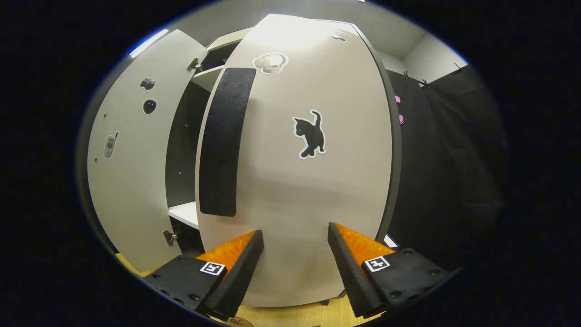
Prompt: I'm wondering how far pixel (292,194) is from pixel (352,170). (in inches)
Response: about 3.1 inches

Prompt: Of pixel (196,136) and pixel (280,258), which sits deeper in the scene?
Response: pixel (196,136)

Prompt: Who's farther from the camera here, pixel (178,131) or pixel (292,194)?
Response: pixel (178,131)

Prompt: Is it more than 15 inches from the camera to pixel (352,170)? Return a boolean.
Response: false

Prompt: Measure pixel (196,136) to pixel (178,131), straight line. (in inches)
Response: about 3.4 inches

